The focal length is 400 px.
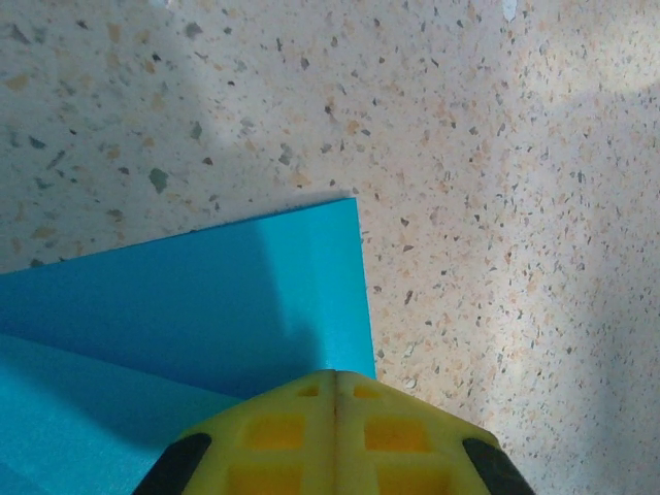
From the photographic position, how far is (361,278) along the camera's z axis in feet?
0.34

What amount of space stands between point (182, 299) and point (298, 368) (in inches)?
1.29

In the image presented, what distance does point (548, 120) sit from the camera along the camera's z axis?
0.463 ft

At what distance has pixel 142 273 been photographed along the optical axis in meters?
0.07

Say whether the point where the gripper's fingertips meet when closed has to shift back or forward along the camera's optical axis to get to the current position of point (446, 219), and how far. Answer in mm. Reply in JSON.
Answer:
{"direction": "forward", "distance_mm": 26}

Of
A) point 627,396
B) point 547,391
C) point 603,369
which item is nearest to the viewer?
point 547,391

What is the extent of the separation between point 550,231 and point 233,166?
12.5 cm

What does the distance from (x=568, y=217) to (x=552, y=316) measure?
0.132 ft

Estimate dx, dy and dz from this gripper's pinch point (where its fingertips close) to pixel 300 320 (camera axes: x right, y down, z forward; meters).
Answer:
(-0.008, -0.017, 0.000)

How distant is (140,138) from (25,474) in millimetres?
62

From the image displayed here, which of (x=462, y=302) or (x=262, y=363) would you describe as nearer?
(x=262, y=363)

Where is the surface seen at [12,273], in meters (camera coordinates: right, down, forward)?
(-0.052, 0.004, 0.065)

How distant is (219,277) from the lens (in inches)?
3.20

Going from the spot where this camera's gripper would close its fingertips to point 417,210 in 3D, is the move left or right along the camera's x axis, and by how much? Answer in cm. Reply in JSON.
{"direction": "right", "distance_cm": 2.3}

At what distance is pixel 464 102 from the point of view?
0.12 m

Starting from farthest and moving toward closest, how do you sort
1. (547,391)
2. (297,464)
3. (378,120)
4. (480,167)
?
(547,391) > (480,167) > (378,120) > (297,464)

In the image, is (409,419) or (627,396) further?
(627,396)

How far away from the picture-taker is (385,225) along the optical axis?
0.352ft

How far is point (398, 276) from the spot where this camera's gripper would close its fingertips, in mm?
37

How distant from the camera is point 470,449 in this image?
60 mm

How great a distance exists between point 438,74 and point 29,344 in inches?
4.39

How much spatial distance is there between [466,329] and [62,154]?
11.9 centimetres

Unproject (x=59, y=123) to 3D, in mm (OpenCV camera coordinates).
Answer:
(-45, -21, 66)

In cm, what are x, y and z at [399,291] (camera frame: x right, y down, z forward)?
(2.0, 1.2, 11.3)

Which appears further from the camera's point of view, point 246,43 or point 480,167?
point 480,167

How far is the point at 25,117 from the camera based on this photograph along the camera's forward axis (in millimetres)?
64

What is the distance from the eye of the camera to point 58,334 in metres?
0.07
